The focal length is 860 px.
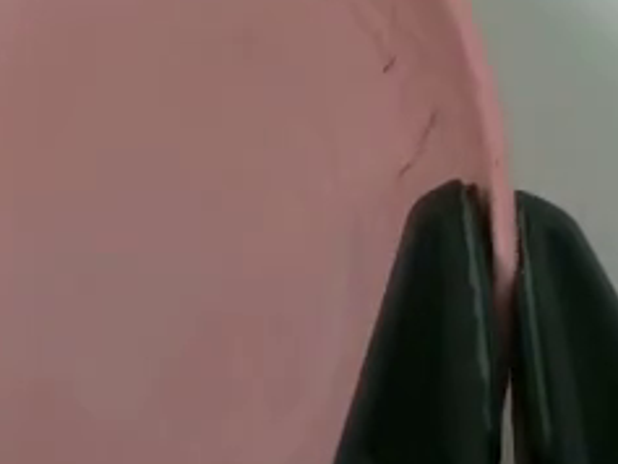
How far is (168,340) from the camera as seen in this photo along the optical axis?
18.4 centimetres

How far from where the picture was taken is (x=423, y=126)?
15.1cm

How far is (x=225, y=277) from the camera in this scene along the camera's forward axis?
17.7 centimetres

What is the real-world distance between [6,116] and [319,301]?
9.1cm

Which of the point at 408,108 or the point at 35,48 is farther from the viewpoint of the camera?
the point at 35,48

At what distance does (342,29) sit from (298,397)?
0.071 m

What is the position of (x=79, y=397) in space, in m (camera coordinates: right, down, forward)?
(-0.049, 0.036, 0.194)

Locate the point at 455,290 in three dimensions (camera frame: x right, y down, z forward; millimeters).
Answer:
(19, 7, 106)

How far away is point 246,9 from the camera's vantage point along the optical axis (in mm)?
174

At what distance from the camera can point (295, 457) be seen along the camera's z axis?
0.539ft

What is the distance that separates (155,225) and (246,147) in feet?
0.092

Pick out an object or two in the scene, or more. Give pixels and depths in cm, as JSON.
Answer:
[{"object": "pink plate", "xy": [92, 269], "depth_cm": 19.5}]

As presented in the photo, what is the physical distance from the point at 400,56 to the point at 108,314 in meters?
0.087

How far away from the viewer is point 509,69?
162 millimetres

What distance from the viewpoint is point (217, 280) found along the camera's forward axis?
17.8 centimetres

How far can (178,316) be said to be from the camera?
0.183m
